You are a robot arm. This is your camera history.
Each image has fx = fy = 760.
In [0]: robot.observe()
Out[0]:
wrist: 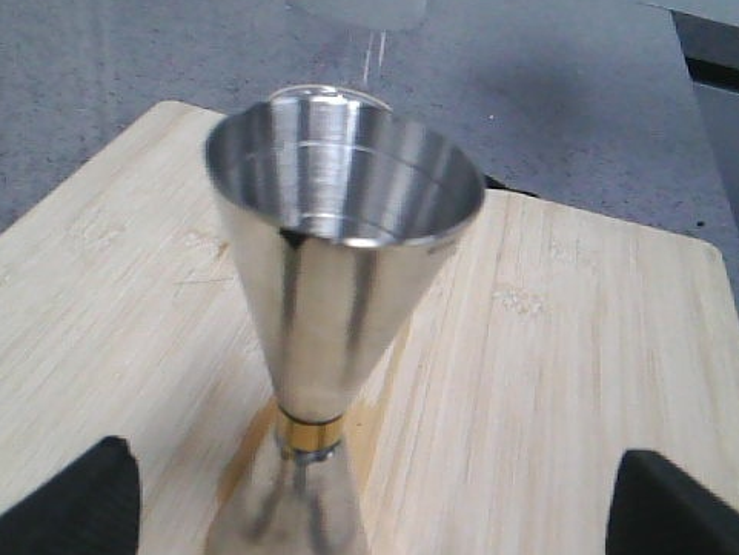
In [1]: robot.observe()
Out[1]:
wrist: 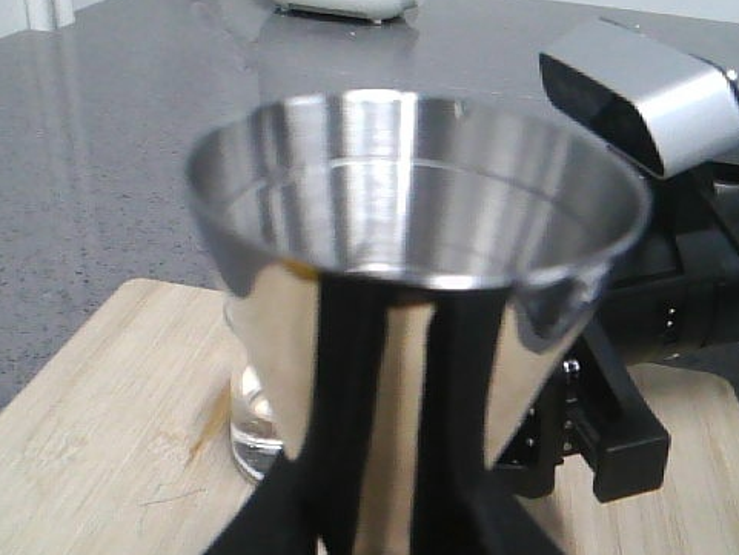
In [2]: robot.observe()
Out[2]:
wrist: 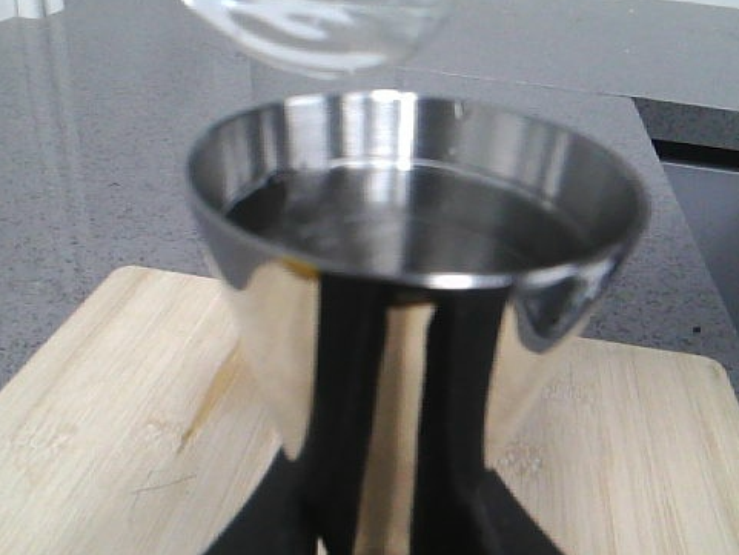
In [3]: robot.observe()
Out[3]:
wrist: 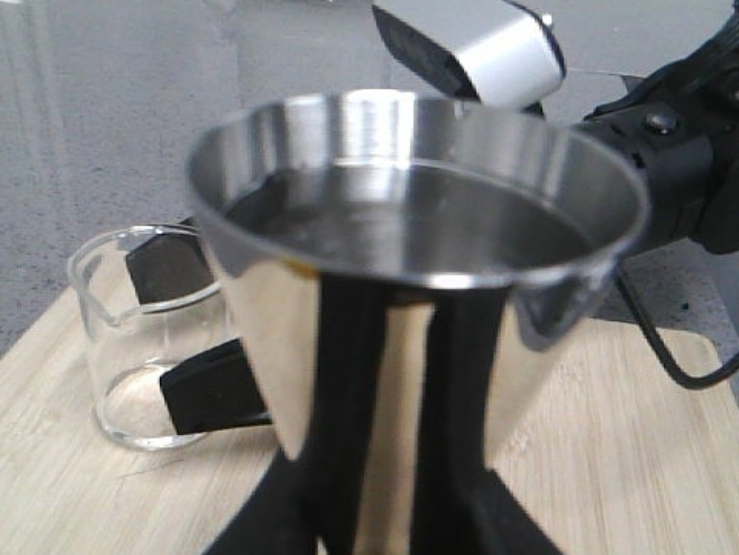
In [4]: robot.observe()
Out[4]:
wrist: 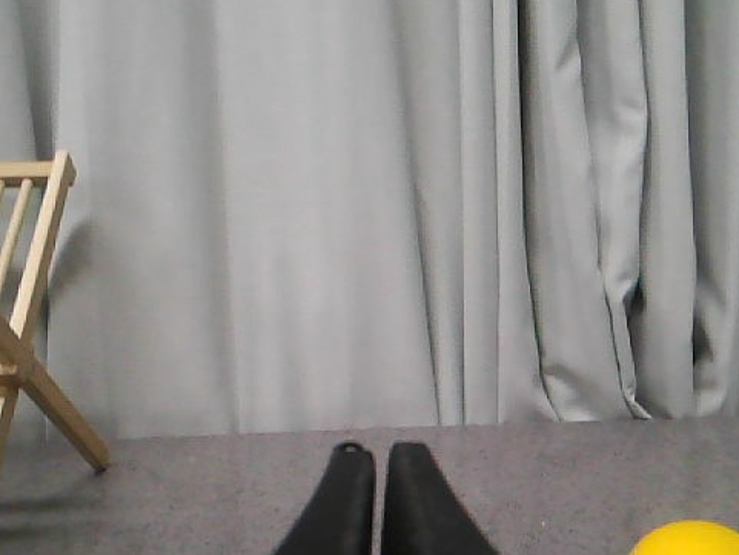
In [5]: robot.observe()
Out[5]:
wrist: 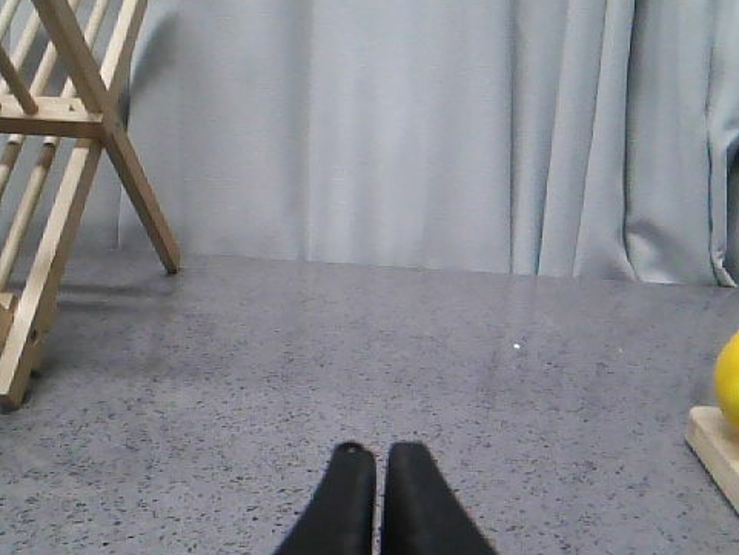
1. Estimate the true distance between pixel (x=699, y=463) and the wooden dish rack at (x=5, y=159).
approx. 17.5 in
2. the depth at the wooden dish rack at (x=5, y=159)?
approx. 19.3 in
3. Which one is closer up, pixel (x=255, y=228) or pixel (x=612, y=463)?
pixel (x=612, y=463)
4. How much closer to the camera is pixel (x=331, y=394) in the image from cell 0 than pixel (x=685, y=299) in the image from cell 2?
10.6 in
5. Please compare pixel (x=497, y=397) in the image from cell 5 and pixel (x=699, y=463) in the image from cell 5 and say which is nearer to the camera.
pixel (x=699, y=463) in the image from cell 5
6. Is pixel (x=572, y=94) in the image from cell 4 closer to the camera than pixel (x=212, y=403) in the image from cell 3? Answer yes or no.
no
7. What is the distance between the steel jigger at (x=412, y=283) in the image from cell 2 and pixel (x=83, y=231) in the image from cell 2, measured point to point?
approx. 15.6 in
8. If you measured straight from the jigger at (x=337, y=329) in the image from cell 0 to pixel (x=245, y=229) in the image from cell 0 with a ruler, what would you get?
approx. 0.9 in
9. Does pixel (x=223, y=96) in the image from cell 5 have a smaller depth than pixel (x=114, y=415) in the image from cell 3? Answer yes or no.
no
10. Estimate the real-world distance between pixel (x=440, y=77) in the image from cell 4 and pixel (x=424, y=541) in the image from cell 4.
approx. 25.9 in
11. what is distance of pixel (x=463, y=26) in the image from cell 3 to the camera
approx. 8.5 in
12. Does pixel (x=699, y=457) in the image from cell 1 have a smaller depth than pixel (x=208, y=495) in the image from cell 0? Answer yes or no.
no
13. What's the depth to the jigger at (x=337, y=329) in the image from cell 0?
approx. 5.0 in
